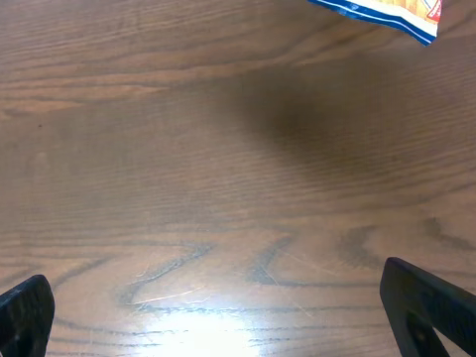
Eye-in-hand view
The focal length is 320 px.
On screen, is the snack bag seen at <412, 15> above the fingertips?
Yes.
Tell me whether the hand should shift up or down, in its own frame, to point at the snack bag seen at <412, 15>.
The gripper should go up.
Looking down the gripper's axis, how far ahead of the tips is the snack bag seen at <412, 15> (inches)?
The snack bag seen at <412, 15>: 11.1 in.
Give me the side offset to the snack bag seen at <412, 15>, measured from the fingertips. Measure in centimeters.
Roughly 20.0 cm to the right.
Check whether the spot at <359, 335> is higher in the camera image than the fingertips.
No.
